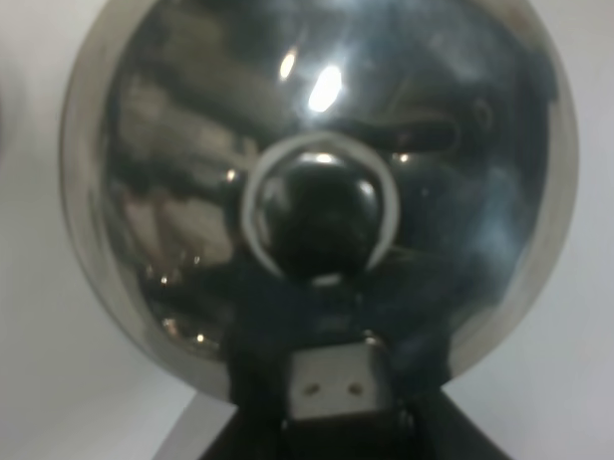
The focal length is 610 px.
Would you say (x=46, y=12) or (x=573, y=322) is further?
(x=573, y=322)

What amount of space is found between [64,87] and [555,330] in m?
0.208

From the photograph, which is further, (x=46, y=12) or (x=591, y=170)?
(x=591, y=170)

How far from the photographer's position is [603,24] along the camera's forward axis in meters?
0.241

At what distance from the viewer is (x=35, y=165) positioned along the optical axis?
187 millimetres

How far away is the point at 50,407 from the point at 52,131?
11.7 centimetres

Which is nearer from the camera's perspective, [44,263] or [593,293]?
[44,263]

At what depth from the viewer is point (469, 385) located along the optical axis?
25.9 centimetres

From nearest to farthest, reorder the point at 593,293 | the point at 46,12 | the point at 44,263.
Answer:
the point at 46,12 < the point at 44,263 < the point at 593,293

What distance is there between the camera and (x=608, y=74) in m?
0.244

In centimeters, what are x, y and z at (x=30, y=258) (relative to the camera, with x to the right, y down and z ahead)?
(-9.0, 0.9, 20.1)

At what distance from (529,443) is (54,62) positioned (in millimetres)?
235

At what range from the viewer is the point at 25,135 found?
0.180m

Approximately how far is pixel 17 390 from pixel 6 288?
0.156ft

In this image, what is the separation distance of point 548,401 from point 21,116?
0.228m

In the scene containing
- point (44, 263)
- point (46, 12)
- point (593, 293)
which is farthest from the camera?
point (593, 293)

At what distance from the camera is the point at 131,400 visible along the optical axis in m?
0.274

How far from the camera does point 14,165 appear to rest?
0.182m

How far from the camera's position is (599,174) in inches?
9.68

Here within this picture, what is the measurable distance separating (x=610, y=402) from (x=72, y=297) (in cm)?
22.3

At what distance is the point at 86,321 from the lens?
0.761ft

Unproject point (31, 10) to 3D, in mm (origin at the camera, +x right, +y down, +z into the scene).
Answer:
(-73, -59, 165)

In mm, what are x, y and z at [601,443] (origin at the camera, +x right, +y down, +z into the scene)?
(128, 93, 264)
